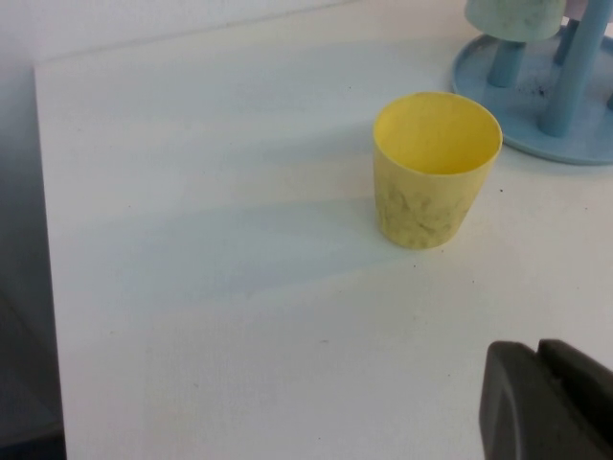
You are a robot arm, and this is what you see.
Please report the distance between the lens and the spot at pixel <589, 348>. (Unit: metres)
0.36 metres

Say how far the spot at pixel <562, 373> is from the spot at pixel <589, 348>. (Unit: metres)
0.30 metres

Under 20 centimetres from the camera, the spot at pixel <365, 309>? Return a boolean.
false

